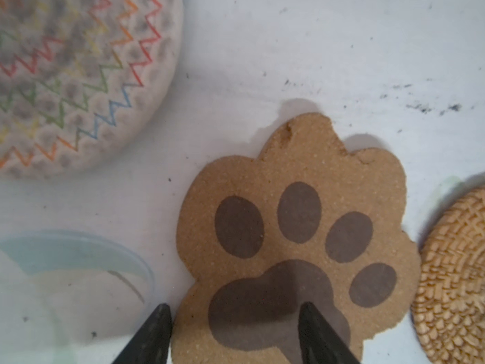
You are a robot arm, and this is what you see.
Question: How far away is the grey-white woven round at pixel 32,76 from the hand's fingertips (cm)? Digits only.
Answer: 10.7

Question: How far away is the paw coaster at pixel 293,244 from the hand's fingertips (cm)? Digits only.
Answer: 3.8

